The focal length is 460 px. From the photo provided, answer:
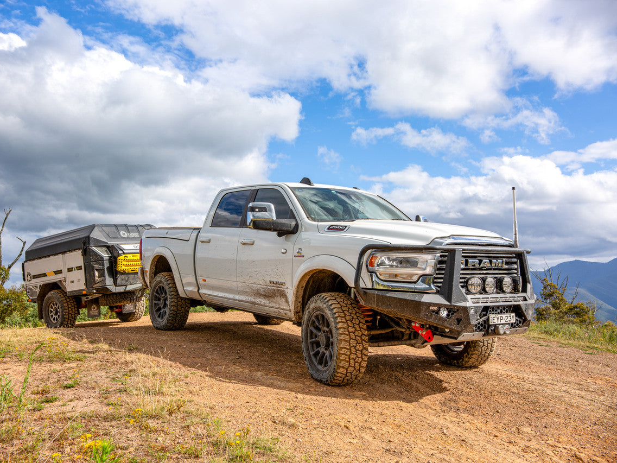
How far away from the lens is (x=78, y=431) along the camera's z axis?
10.3 feet

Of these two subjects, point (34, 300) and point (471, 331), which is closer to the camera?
point (471, 331)

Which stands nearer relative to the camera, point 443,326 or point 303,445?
point 303,445

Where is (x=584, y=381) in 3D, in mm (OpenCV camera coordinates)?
(3425, 1867, 5851)

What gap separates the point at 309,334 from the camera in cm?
499

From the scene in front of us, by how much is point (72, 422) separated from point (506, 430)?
11.5ft

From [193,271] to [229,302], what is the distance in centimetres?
101

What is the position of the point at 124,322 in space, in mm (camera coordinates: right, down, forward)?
(-4604, 2270, 11478)

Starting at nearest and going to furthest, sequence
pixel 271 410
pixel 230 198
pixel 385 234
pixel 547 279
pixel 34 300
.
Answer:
pixel 271 410 < pixel 385 234 < pixel 230 198 < pixel 34 300 < pixel 547 279

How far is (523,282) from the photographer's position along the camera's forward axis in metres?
4.80

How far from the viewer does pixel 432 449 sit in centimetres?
341

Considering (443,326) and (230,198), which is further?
(230,198)

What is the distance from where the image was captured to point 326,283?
5.30 m

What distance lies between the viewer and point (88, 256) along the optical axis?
898 cm

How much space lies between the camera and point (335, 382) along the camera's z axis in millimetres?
4607

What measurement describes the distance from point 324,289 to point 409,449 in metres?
2.28

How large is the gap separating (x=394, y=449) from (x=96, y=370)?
3.25 m

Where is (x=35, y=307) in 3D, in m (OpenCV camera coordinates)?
(-10.62, 2.96, 17.76)

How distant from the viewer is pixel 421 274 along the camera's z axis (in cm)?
423

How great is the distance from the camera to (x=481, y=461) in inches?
130

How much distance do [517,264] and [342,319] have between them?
1902 millimetres

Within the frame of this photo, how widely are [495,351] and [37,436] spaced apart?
6.63 meters

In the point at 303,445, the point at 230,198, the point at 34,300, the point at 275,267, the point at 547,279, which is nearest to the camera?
the point at 303,445
